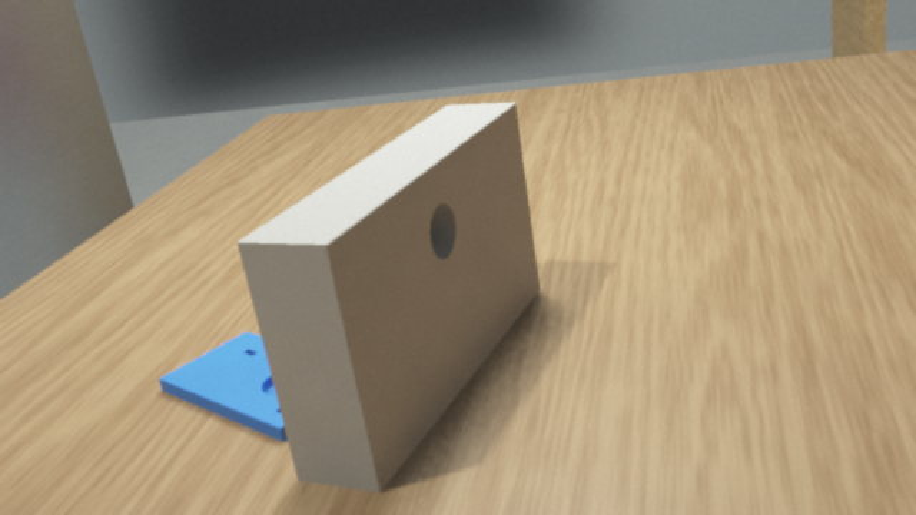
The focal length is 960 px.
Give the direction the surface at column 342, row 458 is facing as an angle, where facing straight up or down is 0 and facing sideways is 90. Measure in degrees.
90
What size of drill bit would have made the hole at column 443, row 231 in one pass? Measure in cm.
2.8
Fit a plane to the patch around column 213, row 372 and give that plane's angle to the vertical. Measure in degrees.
90
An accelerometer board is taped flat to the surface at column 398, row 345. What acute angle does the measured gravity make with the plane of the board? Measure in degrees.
0
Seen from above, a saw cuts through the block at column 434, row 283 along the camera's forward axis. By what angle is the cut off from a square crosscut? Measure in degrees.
66
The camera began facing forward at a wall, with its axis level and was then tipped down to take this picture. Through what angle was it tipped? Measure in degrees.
22
